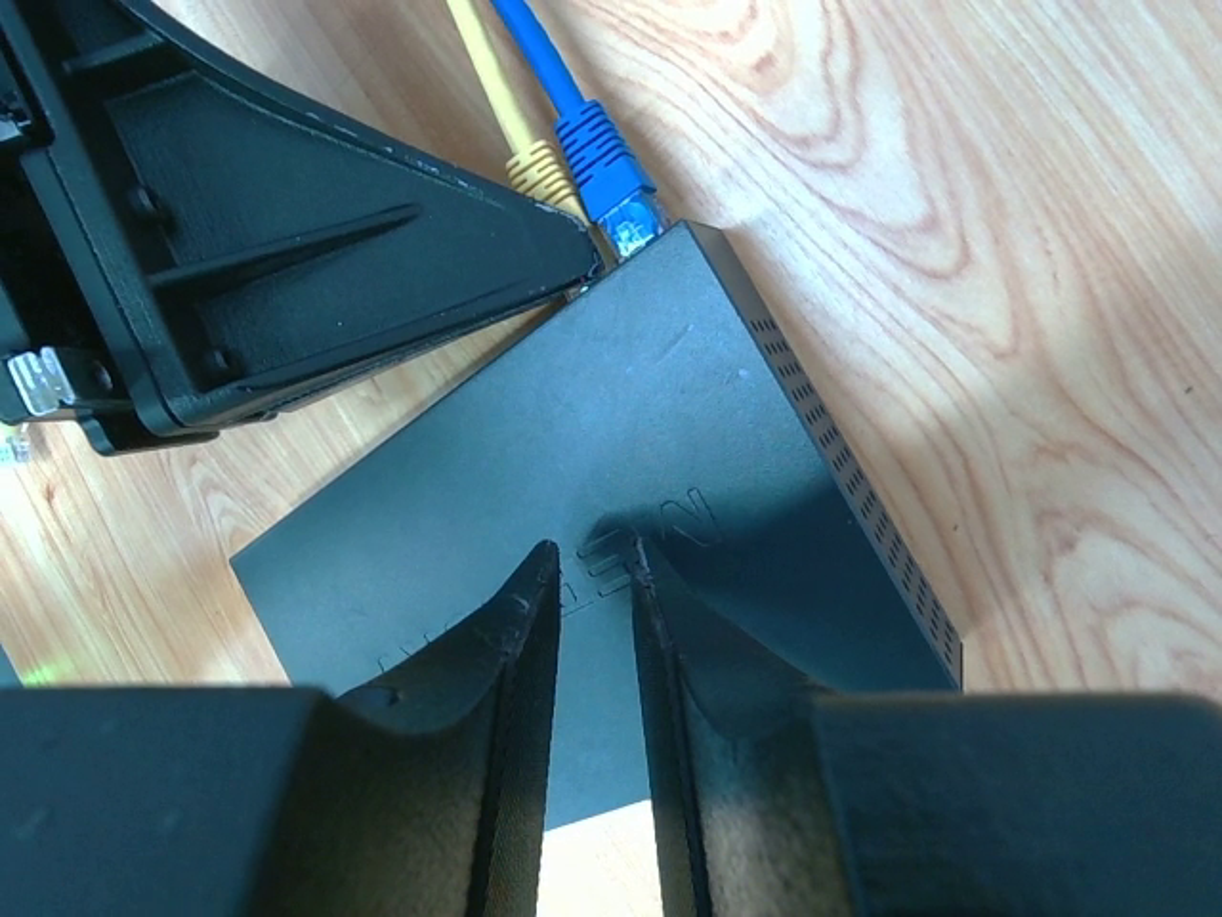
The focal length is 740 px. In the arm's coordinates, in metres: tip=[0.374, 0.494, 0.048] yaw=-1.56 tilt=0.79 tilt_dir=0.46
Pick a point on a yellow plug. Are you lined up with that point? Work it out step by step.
Yellow plug: pixel (541, 176)
Spot straight below the gripper: (605, 550)
Offset right in the picture ~ -0.017 m
Offset up in the picture ~ 0.076 m
Picture right, in the arm's axes = (cos(yaw), sin(yaw)) = (cos(-1.56), sin(-1.56)) = (0.011, -1.000)
Picture up, in the arm's axes = (-sin(yaw), cos(yaw)) = (1.000, 0.011)
Move = offset right * picture right + offset up * picture up = -0.017 * (0.011, -1.000) + 0.076 * (1.000, 0.011) = (0.076, 0.018) m
Target = tip + move = (0.374, 0.494) + (0.076, 0.018) = (0.450, 0.512) m
Distance to move = sqrt(0.076**2 + 0.018**2) = 0.078 m
Lined up (within 0.02 m)? 0.078 >= 0.02, so no
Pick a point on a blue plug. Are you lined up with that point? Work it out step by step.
Blue plug: pixel (602, 163)
Spot straight below the gripper: (605, 550)
Offset right in the picture ~ -0.003 m
Offset up in the picture ~ 0.077 m
Picture right, in the arm's axes = (cos(yaw), sin(yaw)) = (cos(-1.56), sin(-1.56)) = (0.011, -1.000)
Picture up, in the arm's axes = (-sin(yaw), cos(yaw)) = (1.000, 0.011)
Move = offset right * picture right + offset up * picture up = -0.003 * (0.011, -1.000) + 0.077 * (1.000, 0.011) = (0.077, 0.004) m
Target = tip + move = (0.374, 0.494) + (0.077, 0.004) = (0.451, 0.498) m
Distance to move = sqrt(0.077**2 + 0.004**2) = 0.077 m
Lined up (within 0.02 m)? 0.077 >= 0.02, so no
